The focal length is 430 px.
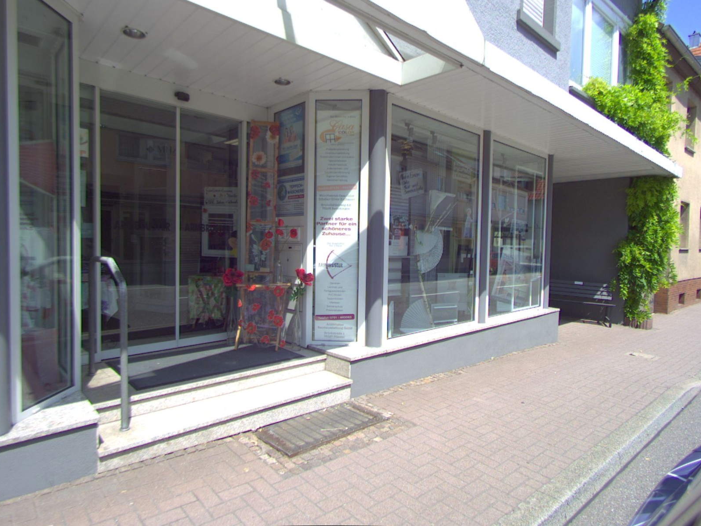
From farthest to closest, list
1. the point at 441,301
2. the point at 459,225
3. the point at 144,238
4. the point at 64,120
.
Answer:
1. the point at 144,238
2. the point at 459,225
3. the point at 441,301
4. the point at 64,120

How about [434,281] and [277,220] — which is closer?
[277,220]

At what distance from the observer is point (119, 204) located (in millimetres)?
7071

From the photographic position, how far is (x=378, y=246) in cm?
424

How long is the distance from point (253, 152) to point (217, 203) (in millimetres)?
1101

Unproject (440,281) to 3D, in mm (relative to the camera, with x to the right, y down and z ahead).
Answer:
(1172, 227, 5765)

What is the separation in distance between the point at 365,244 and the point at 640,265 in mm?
7525

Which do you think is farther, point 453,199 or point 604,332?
point 604,332

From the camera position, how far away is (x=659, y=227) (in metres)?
9.07

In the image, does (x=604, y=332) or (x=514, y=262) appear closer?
(x=514, y=262)

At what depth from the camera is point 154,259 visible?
261 inches

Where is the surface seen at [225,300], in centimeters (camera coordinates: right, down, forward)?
(-142, 41, 488)

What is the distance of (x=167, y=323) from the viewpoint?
5228mm

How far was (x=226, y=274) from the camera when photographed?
4.30m

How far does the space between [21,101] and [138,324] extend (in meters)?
3.30

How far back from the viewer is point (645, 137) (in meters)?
8.05

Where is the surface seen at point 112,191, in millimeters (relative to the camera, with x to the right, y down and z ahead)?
(-3966, -1145, 7070)

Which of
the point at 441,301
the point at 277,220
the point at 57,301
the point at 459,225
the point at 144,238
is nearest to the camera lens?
the point at 57,301

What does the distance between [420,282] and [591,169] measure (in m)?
5.00

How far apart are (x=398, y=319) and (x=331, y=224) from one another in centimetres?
204

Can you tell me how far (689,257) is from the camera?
41.8 ft

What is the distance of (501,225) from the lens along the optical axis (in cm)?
697

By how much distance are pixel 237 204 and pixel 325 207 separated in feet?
3.58
